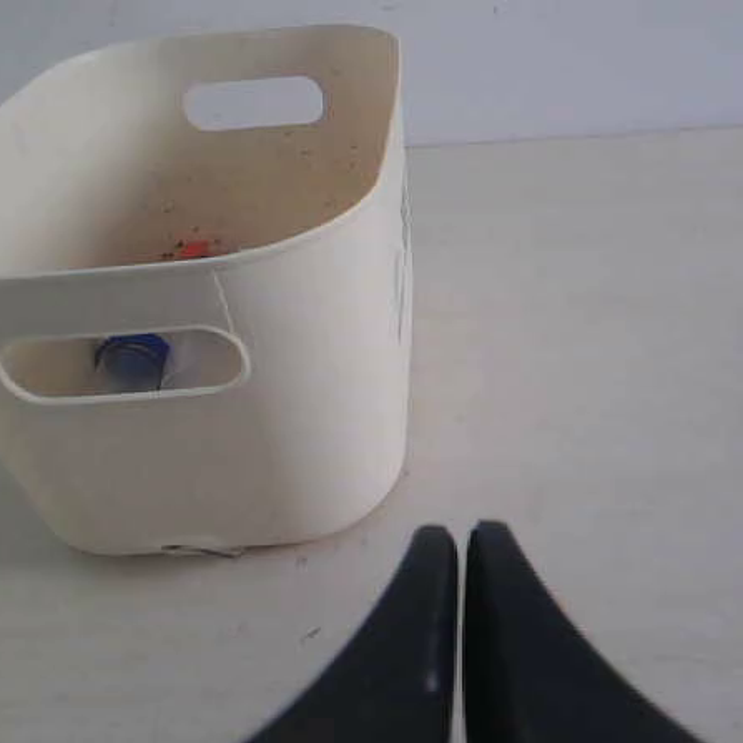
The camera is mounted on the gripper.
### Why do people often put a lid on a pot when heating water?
The lid keeps heat in, so the water boils sooner.

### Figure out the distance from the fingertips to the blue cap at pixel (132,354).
34.8 centimeters.

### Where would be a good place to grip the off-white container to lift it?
By its cut-out handles.

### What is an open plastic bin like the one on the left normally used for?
It is used for storing and carrying small household items.

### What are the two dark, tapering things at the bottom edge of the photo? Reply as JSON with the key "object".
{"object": "gripper fingers"}

